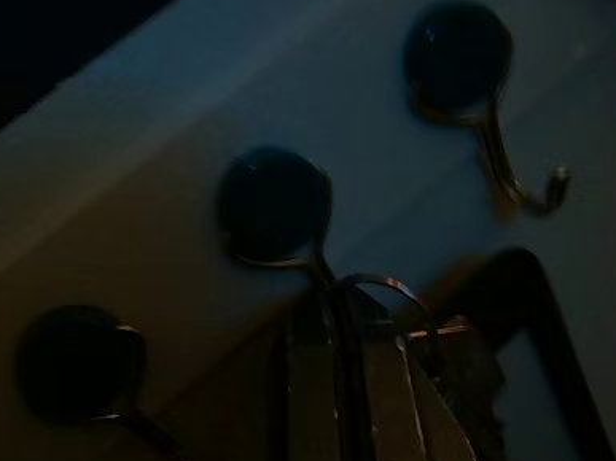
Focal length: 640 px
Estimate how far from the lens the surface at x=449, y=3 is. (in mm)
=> 109 mm.
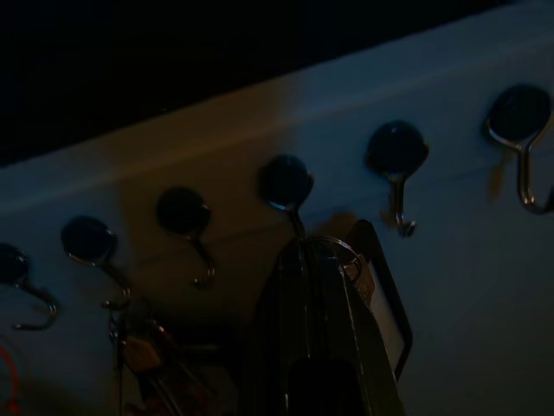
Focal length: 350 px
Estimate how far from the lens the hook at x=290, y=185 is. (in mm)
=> 114 mm.
